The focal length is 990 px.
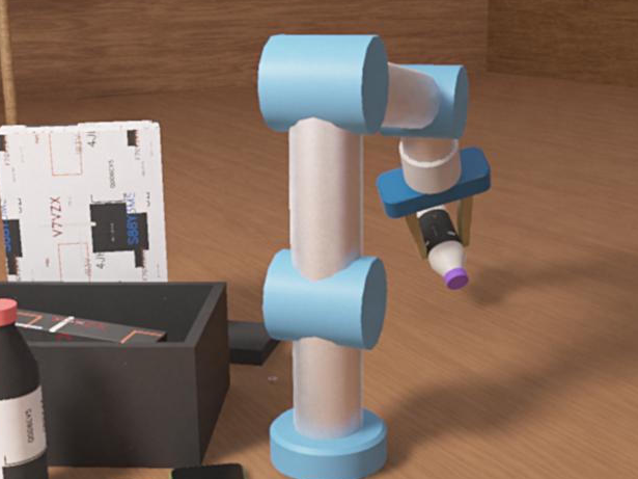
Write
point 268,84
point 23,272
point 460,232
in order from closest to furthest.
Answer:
point 268,84 < point 23,272 < point 460,232

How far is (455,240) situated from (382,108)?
19.68 inches

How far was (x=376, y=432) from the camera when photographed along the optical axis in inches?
35.65

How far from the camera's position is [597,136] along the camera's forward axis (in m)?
2.809

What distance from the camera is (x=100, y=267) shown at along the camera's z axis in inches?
44.15

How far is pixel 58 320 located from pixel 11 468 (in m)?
0.186

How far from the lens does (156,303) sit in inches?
42.41

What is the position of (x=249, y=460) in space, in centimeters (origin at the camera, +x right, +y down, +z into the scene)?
(-6.6, 20.8, 93.1)

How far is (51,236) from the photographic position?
1.103 metres

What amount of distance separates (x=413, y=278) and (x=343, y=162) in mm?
679

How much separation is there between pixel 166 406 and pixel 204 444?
6.5cm

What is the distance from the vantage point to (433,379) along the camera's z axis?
1114 millimetres

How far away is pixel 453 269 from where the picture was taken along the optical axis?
4.265ft

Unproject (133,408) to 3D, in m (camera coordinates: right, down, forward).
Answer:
(-0.170, 0.155, 0.904)

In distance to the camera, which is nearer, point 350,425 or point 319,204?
point 319,204

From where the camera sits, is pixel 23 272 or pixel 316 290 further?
pixel 23 272

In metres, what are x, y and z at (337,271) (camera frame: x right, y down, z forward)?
(0.016, 0.028, 0.855)

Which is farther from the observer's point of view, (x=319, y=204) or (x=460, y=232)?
(x=460, y=232)

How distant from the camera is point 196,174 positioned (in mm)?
2338

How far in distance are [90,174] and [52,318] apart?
7.54 inches

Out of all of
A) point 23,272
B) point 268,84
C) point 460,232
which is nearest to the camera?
point 268,84

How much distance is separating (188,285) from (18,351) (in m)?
0.281

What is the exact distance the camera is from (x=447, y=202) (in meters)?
1.236
